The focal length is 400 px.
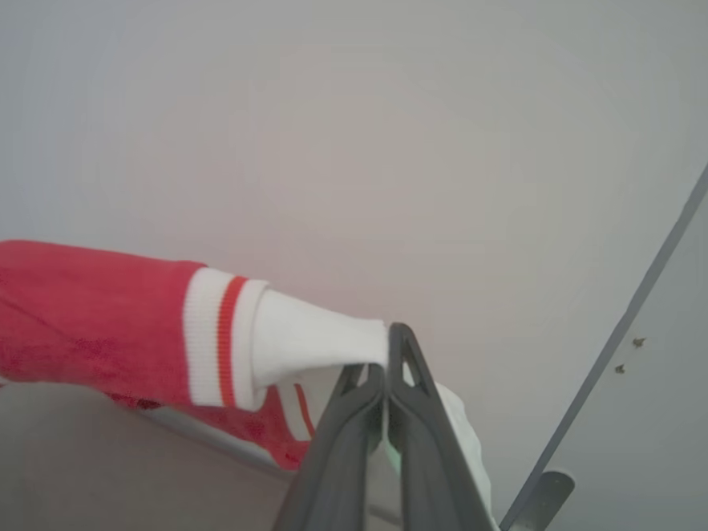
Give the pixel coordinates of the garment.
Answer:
(78,314)

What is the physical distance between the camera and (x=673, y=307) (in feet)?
1.08

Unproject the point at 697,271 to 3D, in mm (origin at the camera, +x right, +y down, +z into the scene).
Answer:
(291, 5, 311)

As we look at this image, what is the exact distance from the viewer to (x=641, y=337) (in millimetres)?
351

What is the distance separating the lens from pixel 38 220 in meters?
0.44

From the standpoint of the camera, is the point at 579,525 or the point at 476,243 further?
the point at 579,525

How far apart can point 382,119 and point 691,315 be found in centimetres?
32.3

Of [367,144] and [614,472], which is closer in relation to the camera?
[367,144]

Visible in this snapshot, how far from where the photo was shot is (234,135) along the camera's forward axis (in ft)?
1.09

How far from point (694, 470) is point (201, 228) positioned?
579mm

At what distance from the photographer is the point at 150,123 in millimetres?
345

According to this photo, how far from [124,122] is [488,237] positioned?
326 mm

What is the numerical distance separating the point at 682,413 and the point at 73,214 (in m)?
0.66

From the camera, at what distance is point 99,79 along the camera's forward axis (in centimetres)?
34.2

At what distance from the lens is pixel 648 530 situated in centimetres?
45.3

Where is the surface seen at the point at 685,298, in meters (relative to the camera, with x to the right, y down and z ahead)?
(0.292, 0.029, 0.323)

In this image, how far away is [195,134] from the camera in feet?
1.11
